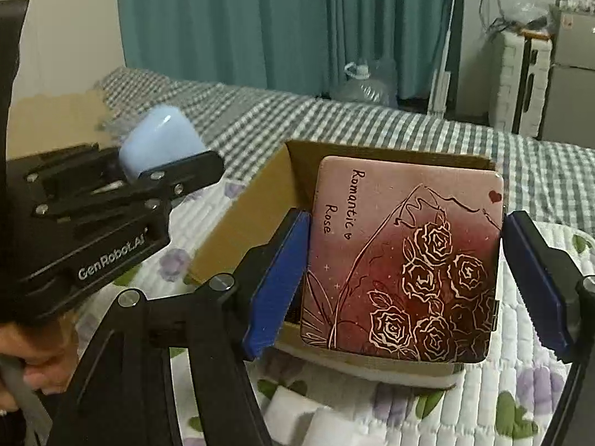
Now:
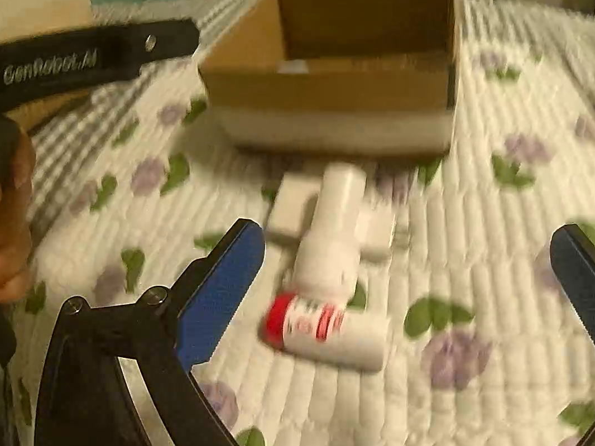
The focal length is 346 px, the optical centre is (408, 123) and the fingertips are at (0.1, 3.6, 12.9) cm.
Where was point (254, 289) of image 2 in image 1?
out of view
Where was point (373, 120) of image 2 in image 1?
[379, 357]
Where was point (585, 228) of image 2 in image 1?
out of view
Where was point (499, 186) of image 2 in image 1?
[498, 433]
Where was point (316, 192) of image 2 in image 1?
[309, 413]
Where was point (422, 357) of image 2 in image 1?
out of view
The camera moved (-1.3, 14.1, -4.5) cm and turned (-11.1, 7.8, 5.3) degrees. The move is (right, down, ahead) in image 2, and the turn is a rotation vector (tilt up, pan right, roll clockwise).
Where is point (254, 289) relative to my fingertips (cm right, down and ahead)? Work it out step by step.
Match in image 1: out of view, so can't triangulate
Depth by eye ≈ 21.1 cm
Right of the camera ≈ -11.1 cm
Down from the camera ≈ 12.0 cm
From the fingertips = (right, down, depth) − fingertips = (-11.1, 12.0, 21.1) − (0.1, 3.6, 12.9) = (-11.2, 8.4, 8.2) cm
Between the fingers? no
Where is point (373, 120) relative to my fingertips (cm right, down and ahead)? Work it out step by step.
Match in image 1: (379, 357)
Lens distortion: too large to triangulate
Depth by eye ≈ 27.0 cm
Right of the camera = (x − centre x) × depth ÷ focal length = (373 − 408) × 27.0 ÷ 346 = -2.7 cm
Down from the camera = (y − centre y) × depth ÷ focal length = (120 − 123) × 27.0 ÷ 346 = -0.2 cm
From the fingertips = (right, down, depth) − fingertips = (-2.7, -0.2, 27.0) − (0.1, 3.6, 12.9) = (-2.8, -3.8, 14.1) cm
Between the fingers? no
